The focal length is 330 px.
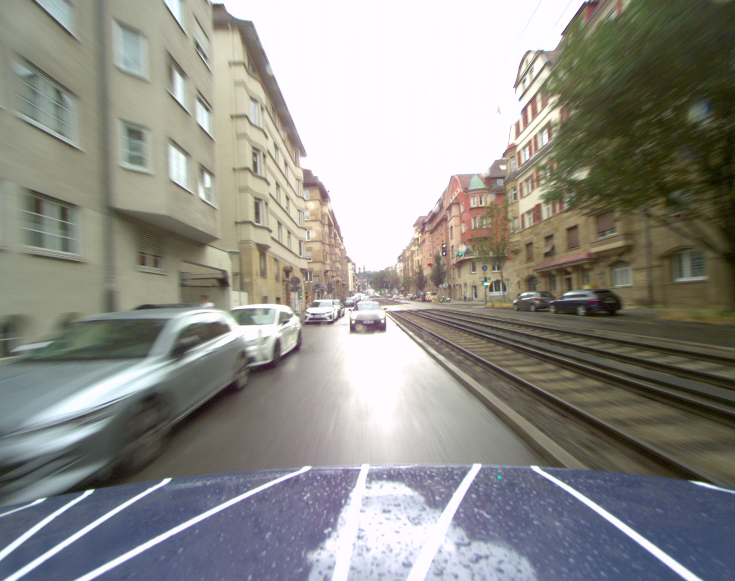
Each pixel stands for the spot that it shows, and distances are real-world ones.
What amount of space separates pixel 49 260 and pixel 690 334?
18.3 m

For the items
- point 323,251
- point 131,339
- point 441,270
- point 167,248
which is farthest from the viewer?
point 441,270

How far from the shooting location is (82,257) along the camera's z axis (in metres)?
7.91

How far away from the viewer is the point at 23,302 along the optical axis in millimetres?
6467

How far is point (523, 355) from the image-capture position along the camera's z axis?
27.6ft

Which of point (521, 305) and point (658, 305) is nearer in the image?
point (658, 305)

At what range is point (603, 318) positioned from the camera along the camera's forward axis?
17.6m

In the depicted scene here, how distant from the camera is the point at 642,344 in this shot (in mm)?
9140

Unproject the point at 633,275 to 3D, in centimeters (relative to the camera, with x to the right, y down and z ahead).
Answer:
(1632, -93, 2036)

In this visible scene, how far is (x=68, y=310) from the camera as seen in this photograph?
24.3ft

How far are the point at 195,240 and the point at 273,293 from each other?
1087 cm

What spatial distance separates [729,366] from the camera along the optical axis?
6.42m

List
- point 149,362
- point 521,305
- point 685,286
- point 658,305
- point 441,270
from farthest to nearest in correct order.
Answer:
point 441,270, point 521,305, point 658,305, point 685,286, point 149,362

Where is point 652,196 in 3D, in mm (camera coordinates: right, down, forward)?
(12499, -4085, 14669)

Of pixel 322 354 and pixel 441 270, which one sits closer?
pixel 322 354

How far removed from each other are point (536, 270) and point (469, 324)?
16599mm

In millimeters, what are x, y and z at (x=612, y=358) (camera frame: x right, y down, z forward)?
(6208, 1737, 8355)

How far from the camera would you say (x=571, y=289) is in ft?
89.0

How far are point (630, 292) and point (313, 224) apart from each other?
135 ft

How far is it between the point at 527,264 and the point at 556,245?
553 centimetres

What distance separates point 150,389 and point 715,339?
14170 millimetres

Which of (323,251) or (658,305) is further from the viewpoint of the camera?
(323,251)

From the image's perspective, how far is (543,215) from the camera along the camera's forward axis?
30.2m
